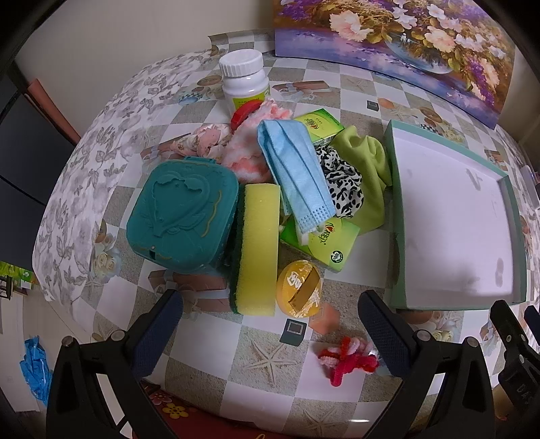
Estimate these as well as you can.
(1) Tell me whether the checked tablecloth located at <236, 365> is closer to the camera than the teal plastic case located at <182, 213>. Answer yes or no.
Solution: no
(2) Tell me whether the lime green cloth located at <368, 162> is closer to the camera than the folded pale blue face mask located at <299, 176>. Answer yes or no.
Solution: no
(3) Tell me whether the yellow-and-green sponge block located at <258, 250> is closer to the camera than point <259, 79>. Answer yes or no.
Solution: yes
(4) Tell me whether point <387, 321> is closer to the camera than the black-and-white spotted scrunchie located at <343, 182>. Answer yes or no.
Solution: yes
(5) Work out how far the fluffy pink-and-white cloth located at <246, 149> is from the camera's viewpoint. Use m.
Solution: ~0.19 metres
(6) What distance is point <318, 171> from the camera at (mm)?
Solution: ~150 millimetres
